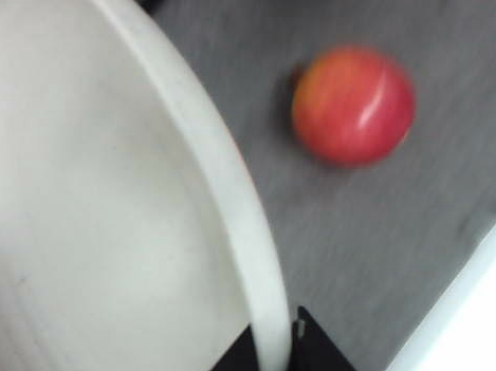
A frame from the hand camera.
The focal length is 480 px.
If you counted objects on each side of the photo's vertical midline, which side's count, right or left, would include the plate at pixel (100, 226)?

left

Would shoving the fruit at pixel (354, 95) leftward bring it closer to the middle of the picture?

yes

